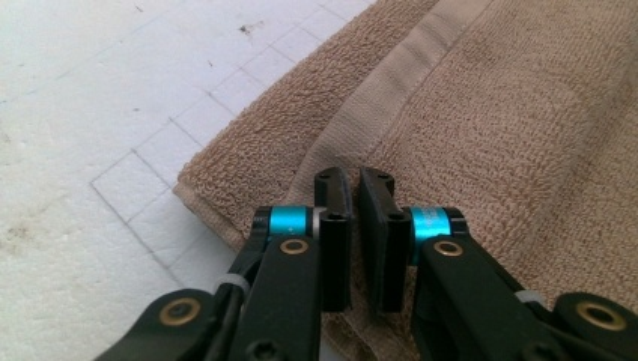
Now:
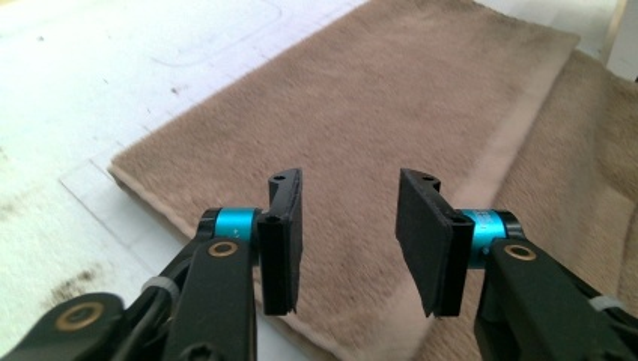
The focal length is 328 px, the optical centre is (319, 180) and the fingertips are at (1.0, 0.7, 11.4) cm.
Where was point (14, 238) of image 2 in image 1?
[33, 287]
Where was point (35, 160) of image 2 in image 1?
[51, 145]
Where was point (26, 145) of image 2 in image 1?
[35, 118]
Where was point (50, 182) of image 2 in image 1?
[78, 187]
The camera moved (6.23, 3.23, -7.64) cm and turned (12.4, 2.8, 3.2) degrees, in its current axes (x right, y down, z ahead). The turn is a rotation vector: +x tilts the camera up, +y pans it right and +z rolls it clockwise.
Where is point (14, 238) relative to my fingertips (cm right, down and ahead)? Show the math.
Match in image 1: (33, 287)
Lens distortion: small
Corrected for the turn = (33, 287) rotated by (-12.4, -2.8, -3.2) degrees = (-22, 401)
Parallax in y = 401 - 238 = 163 px
Pixels from centre = 401 - 180 = 221 px
Depth = (focal length * move down - pixels from centre * move ahead) / parallax = (328 * 3.23 - 221 * (-7.64)) / 163 = (1059.44 - (-1688.44)) / 163 = 2747.88 / 163 = 16.9 cm
Right of the camera: about -15.9 cm
Down from the camera: about 3.0 cm
Offset = (right, down, depth) - fingertips = (-15.9, 3.0, 16.9) - (1.0, 0.7, 11.4) = (-16.9, 2.3, 5.5) cm
Would closing now pinch that exact spot? no
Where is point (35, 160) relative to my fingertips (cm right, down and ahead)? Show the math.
Match in image 1: (51, 145)
Lens distortion: small
Corrected for the turn = (51, 145) rotated by (-12.4, -2.8, -3.2) degrees = (22, 233)
Parallax in y = 233 - 160 = 73 px
Pixels from centre = 233 - 180 = 53 px
Depth = (focal length * move down - pixels from centre * move ahead) / parallax = (328 * 3.23 - 53 * (-7.64)) / 73 = (1059.44 - (-404.92)) / 73 = 1464.36 / 73 = 20.1 cm
Right of the camera: about -17.6 cm
Down from the camera: about -1.3 cm
Offset = (right, down, depth) - fingertips = (-17.6, -1.3, 20.1) - (1.0, 0.7, 11.4) = (-18.6, -2.0, 8.7) cm
Would closing now pinch that exact spot? no
